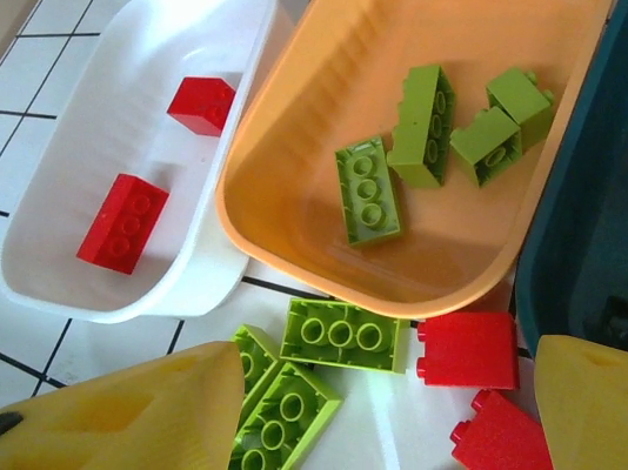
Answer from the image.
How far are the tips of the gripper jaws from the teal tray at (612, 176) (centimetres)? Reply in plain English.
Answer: Around 19.0 centimetres, I'd say.
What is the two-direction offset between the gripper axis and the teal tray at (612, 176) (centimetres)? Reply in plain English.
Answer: To center the teal tray at (612, 176) on the tool axis, the gripper moves 11.8 centimetres right and 2.5 centimetres down.
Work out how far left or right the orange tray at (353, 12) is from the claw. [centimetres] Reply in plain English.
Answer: From here, 1.8 centimetres left.
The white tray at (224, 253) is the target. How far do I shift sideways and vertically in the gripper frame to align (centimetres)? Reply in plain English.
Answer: The gripper should go 8.7 centimetres left and 7.3 centimetres down.
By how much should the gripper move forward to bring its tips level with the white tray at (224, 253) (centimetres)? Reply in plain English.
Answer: Something like 14.7 centimetres.
